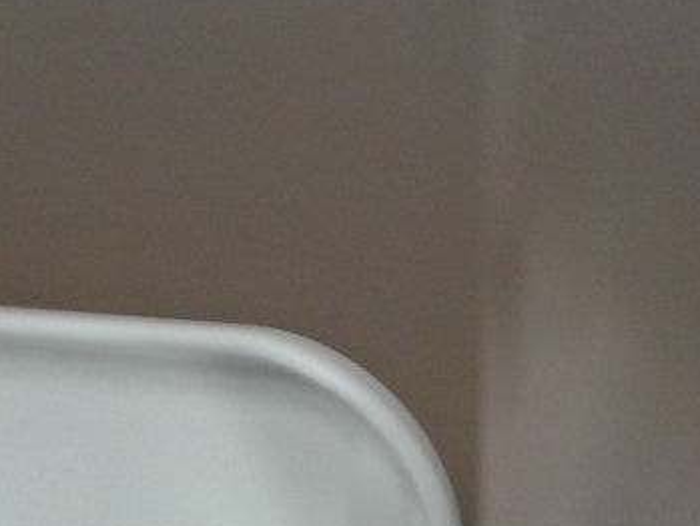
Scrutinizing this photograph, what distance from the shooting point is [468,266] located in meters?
0.22

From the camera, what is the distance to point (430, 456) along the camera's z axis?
8.72 inches

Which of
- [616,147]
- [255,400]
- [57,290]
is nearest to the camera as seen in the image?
[616,147]

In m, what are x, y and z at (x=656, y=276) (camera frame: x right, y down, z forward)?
(0.068, 0.003, 0.205)

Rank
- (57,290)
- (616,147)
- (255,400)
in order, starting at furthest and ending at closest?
(57,290), (255,400), (616,147)

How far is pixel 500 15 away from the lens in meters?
0.20

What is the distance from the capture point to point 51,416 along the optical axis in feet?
0.74

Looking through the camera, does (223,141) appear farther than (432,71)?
Yes

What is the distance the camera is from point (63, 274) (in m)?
0.26

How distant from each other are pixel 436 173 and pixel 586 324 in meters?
0.05

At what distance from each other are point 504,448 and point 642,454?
0.106 ft

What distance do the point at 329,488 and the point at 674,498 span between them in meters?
0.08

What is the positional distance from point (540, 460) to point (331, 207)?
0.260 feet

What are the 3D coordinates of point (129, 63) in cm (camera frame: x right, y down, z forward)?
(-5.7, -5.1, 24.0)

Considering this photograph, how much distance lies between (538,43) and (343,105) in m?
0.05

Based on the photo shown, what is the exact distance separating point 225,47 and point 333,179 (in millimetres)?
43

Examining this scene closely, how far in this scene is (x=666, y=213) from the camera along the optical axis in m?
0.20

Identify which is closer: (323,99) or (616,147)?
(616,147)

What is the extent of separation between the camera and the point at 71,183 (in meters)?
0.25

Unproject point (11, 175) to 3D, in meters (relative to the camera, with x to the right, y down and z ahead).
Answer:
(-0.094, -0.024, 0.260)

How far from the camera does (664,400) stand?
0.21 m

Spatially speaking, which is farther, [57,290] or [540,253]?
[57,290]

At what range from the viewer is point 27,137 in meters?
0.26
